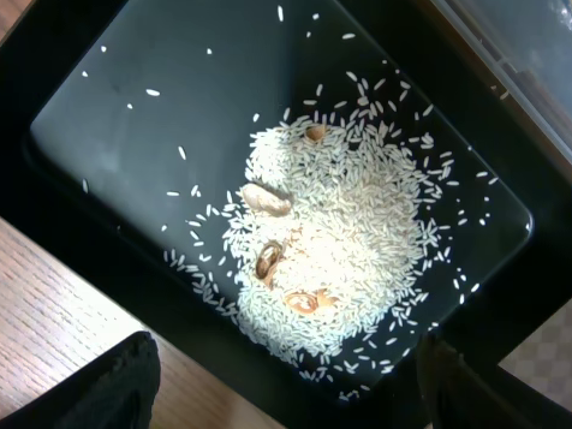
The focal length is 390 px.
Measured from the camera, the black tray at column 33, row 142 is 0.20 m away.
The sideways and vertical offset from the gripper's axis to the black tray at column 33, row 142 is 0.13 m to the left and 0.02 m up.
